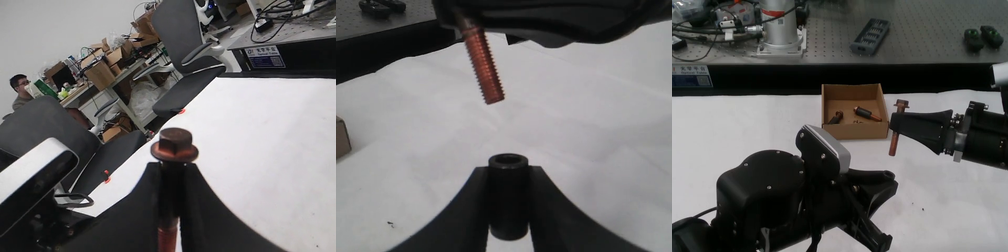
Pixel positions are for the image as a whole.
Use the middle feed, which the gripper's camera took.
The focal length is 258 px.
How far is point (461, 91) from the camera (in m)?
0.500
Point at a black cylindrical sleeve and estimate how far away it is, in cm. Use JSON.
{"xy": [507, 198], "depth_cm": 10.7}
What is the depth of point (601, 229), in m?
0.070
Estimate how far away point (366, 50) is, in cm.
56.1
